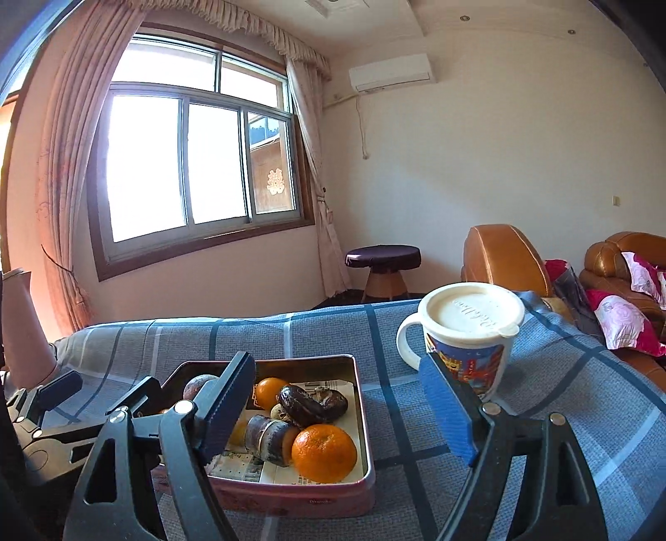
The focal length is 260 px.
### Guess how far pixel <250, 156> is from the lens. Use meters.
About 1.671 meters from the camera.

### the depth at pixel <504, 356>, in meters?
It's roughly 0.175 meters from the lens.

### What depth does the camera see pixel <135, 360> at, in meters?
It's about 0.291 meters away.

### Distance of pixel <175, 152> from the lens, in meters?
Its depth is about 1.169 meters.

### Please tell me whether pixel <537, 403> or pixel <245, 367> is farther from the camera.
Looks like pixel <537, 403>.

